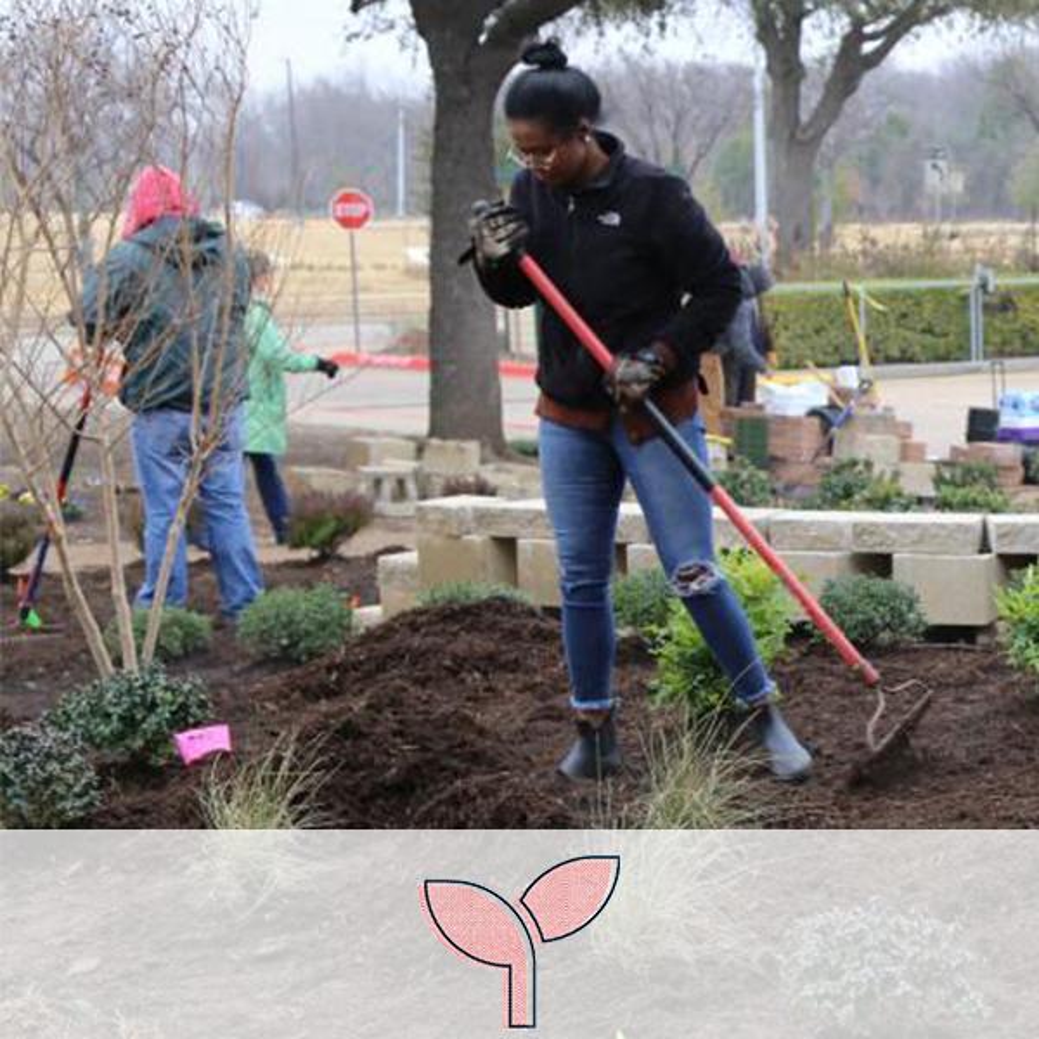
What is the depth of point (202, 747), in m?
6.42
